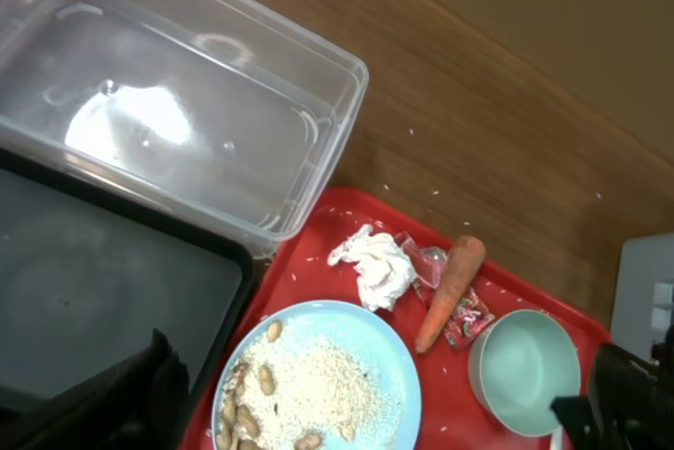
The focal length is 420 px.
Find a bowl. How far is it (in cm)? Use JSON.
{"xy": [524, 371], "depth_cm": 46.4}
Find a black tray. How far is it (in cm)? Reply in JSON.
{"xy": [95, 271], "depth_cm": 35.9}
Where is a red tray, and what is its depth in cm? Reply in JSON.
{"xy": [458, 424], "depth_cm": 42.6}
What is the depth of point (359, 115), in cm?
49.0
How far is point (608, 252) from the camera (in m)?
0.557
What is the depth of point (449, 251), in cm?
46.8
